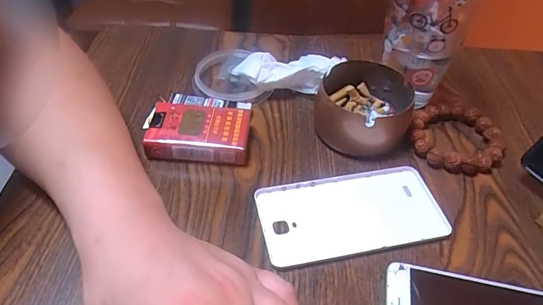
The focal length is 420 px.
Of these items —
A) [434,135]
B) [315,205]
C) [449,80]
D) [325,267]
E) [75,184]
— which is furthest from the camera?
[449,80]

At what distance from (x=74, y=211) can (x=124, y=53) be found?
0.27 m

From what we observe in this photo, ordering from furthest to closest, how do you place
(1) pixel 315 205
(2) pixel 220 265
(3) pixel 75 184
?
1. (1) pixel 315 205
2. (3) pixel 75 184
3. (2) pixel 220 265

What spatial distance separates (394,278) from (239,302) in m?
0.12

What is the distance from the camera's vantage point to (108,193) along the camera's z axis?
0.27 meters

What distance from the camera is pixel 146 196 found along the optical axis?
0.28 metres

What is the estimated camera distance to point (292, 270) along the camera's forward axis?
0.981 feet

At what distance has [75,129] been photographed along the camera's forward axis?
298 millimetres

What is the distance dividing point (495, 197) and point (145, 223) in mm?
285

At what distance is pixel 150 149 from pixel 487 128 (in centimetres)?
31.4

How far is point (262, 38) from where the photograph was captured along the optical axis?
1.670 feet

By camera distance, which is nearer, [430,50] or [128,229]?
[128,229]

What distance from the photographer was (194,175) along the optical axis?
37.1 cm

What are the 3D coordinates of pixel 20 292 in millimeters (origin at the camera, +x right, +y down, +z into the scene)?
(-170, 94, 282)

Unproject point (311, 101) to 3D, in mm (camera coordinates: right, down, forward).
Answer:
(41, -53, 436)

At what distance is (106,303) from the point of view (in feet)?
0.74

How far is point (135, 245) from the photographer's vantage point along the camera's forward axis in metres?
0.24

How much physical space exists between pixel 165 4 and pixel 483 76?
3.277 feet

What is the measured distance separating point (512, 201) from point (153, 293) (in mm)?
299

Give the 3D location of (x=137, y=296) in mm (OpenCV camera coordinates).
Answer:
(-70, 76, 220)

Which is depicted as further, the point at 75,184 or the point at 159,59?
the point at 159,59

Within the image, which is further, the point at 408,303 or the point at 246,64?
the point at 246,64

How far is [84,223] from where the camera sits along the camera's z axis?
10.21 inches
